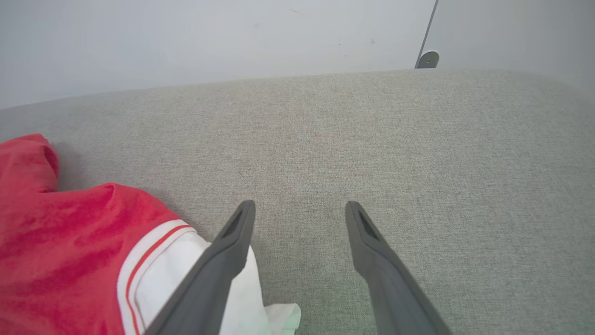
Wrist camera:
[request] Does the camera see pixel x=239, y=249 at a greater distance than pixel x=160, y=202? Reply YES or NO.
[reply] NO
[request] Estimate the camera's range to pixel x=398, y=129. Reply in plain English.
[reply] It's about 23.7 cm away.
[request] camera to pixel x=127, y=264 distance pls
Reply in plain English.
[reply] Approximately 13.9 cm.
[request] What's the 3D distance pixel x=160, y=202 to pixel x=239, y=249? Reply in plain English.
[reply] It comes to 13.4 cm.
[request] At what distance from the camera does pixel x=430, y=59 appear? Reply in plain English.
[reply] Close to 49.8 cm.
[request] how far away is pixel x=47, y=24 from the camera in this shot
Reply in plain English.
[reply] Somewhere near 40.4 cm.
